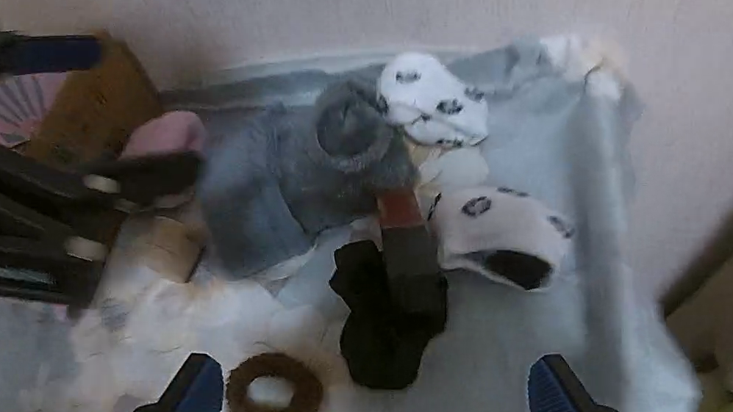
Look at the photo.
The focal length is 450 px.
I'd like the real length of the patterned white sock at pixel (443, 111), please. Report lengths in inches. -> I'd put the patterned white sock at pixel (443, 111) at 2.6in.
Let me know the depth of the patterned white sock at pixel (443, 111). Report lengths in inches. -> That's 9.0in.
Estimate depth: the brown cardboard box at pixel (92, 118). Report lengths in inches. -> About 10.1in from the camera.
